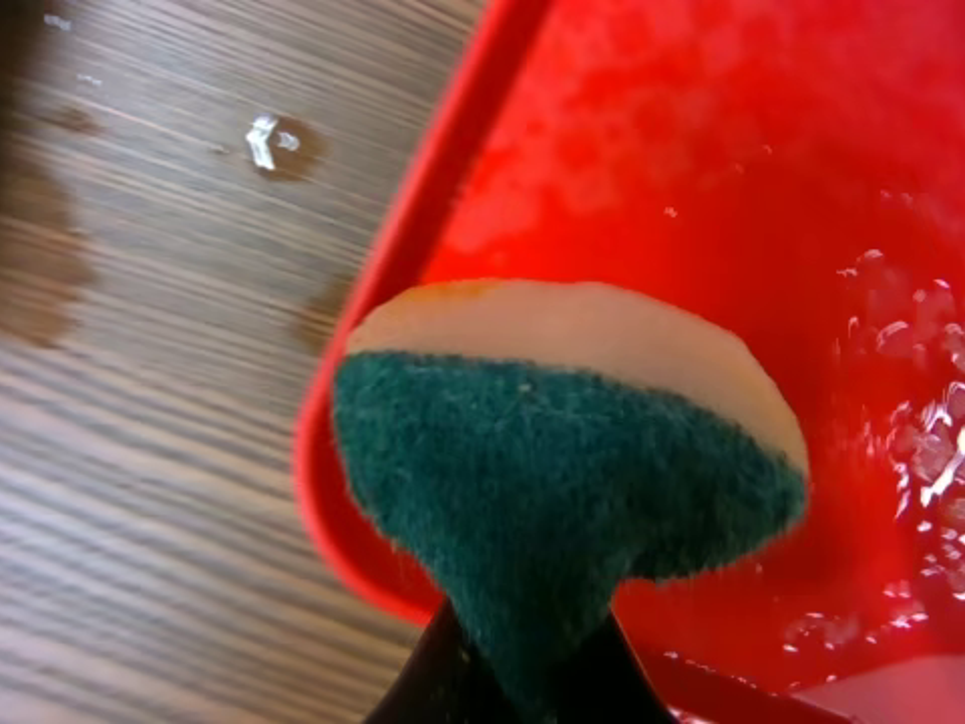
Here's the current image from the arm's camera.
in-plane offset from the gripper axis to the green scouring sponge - 0.5 cm to the right; 3.6 cm up
